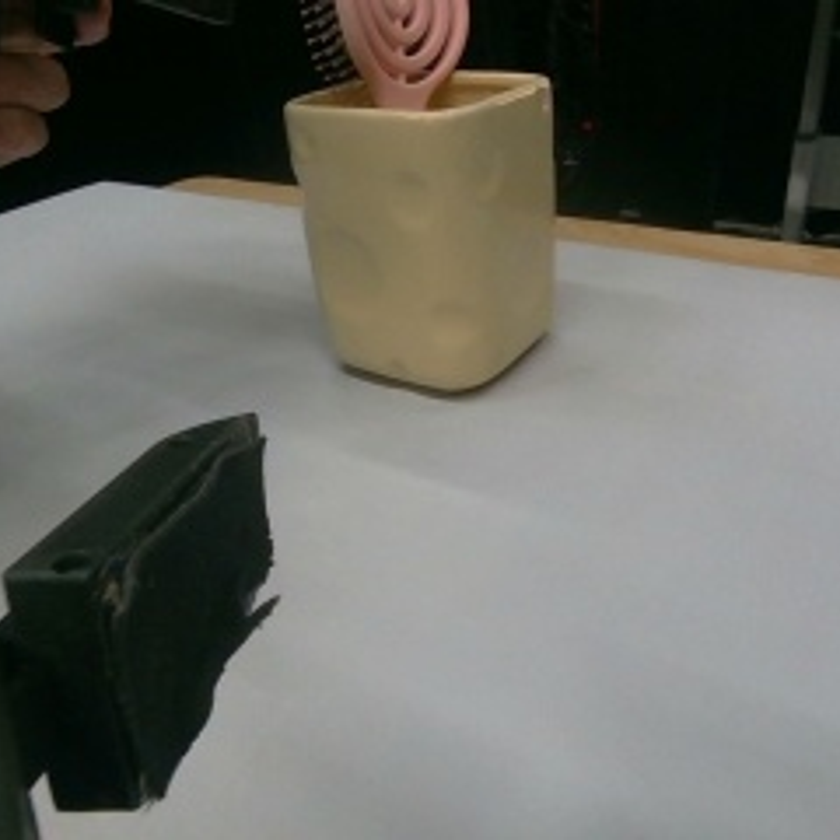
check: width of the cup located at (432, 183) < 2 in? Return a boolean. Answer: False
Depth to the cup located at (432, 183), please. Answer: 0.257 m.
